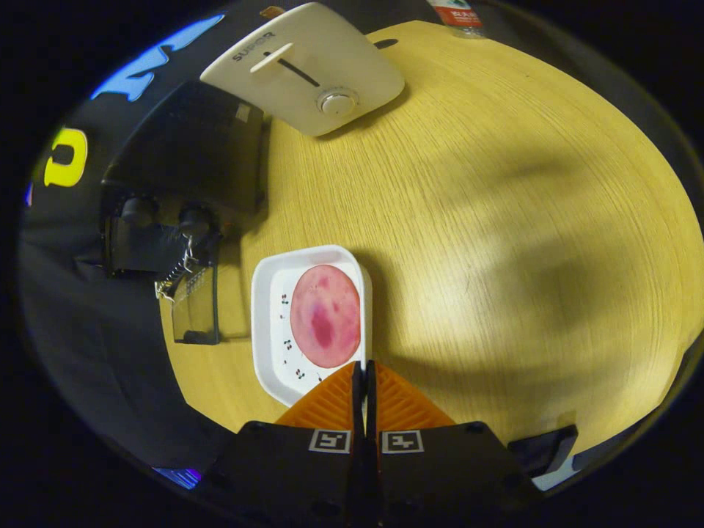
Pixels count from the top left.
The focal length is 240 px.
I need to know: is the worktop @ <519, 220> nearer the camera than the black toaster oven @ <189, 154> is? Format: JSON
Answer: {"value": true}
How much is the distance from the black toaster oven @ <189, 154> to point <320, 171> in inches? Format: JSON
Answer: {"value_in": 5.8}
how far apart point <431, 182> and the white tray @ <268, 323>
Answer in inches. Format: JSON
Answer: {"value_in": 8.1}
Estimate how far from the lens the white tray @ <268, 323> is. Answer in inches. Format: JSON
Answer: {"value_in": 8.7}
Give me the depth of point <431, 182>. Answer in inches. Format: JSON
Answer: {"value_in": 6.3}
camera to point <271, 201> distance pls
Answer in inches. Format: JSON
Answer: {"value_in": 10.4}
